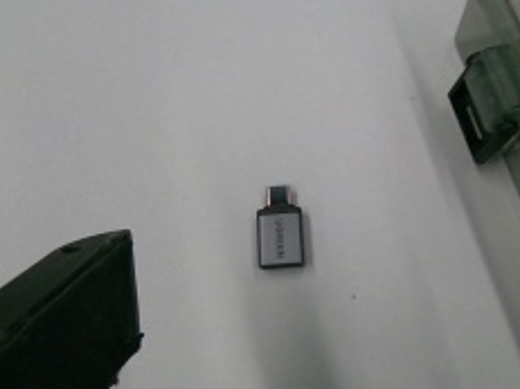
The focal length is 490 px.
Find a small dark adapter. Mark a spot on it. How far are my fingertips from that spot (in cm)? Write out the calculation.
Where the fingertips would meet: at (364, 237), depth ~ 11.2 cm
Small dark adapter: at (282, 214), depth ~ 15.5 cm
Forward = object depth - fingertip depth = 15.5 - 11.2 = 4.3 cm
Right of the fingertips ~ -2.2 cm
Down from the fingertips ~ -0.5 cm
Total distance = sqrt(forward**2 + right**2 + down**2) = sqrt(4.3**2 + (-2.2)**2 + (-0.5)**2) = 4.9 cm
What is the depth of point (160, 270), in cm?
15.7
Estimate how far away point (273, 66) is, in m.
0.18
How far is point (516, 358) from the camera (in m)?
0.15
